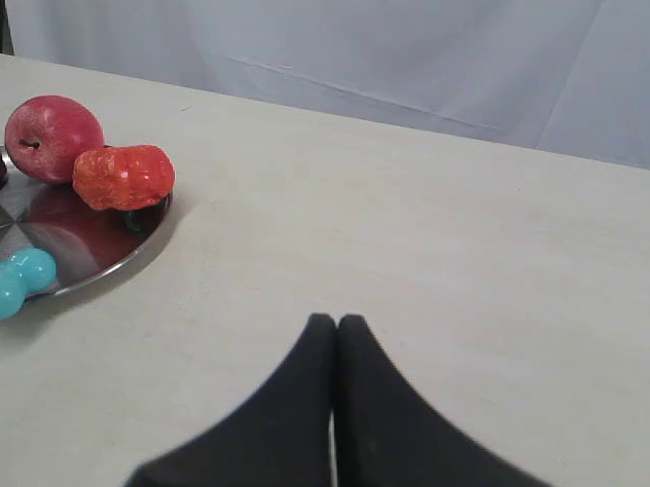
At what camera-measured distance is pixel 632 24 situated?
854mm

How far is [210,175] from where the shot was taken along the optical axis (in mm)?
536

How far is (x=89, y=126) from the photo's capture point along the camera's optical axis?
0.479 meters

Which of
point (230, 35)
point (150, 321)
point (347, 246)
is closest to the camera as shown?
point (150, 321)

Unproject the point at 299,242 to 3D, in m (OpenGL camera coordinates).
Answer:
(-0.022, 0.001, -0.449)

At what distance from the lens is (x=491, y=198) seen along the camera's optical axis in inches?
20.87

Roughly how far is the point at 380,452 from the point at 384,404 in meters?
0.015

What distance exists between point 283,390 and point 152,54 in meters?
1.124

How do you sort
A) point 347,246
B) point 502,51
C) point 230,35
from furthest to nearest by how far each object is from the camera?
point 230,35 → point 502,51 → point 347,246

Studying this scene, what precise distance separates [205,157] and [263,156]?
0.215 ft

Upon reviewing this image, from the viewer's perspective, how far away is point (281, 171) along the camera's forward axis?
21.72 inches

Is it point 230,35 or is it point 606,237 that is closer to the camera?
point 606,237

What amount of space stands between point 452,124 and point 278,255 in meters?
0.725

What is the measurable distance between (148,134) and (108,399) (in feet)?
1.247

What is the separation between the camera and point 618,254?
1.527ft

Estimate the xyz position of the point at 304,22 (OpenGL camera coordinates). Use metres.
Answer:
(-0.039, 0.436, -0.987)

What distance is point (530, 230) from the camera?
19.17 inches

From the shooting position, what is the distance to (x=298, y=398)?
0.080 meters

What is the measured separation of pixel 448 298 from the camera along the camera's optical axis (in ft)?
1.320

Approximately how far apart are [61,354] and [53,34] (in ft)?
3.028

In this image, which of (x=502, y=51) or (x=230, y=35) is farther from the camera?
(x=230, y=35)

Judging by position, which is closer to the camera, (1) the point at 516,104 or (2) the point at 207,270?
(2) the point at 207,270

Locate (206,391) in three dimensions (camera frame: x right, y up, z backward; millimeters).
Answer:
(-73, -92, -319)
